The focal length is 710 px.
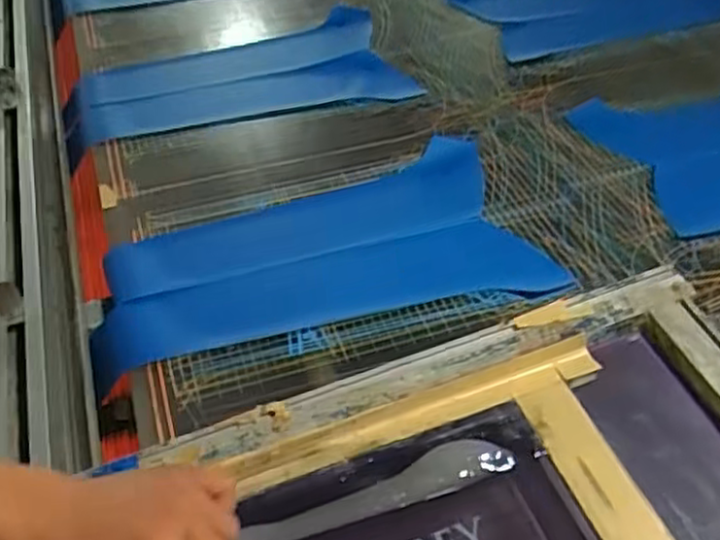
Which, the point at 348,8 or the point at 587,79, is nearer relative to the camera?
the point at 587,79

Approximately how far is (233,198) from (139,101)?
230 millimetres

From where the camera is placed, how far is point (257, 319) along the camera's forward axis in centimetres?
70.0

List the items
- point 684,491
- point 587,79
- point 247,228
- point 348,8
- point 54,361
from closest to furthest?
point 684,491, point 54,361, point 247,228, point 587,79, point 348,8

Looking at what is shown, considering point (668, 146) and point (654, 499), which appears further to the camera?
point (668, 146)

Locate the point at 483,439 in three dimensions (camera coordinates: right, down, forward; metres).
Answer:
(0.097, 0.134, 0.565)

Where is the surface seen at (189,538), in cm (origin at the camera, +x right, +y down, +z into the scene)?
(-9.3, 14.8, 38.4)

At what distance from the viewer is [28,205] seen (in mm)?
894

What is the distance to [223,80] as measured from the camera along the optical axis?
0.944 meters

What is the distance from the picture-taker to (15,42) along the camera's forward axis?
1.221 m

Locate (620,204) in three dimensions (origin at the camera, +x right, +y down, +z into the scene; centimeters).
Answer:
(28.6, -7.2, 79.6)

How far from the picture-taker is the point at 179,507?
0.386 metres

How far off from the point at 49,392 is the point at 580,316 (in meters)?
0.509

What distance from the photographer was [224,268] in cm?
73.4

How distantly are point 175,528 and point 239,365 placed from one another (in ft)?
0.942

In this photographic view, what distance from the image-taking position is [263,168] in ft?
2.746

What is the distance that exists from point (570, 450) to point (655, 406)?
0.258 ft

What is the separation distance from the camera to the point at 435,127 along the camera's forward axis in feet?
2.882

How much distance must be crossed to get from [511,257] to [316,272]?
0.202 metres

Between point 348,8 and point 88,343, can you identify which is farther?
point 348,8

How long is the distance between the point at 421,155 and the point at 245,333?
1.035 feet

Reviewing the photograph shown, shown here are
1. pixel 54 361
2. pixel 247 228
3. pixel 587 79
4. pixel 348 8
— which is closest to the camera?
pixel 54 361

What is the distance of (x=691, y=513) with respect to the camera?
516 mm
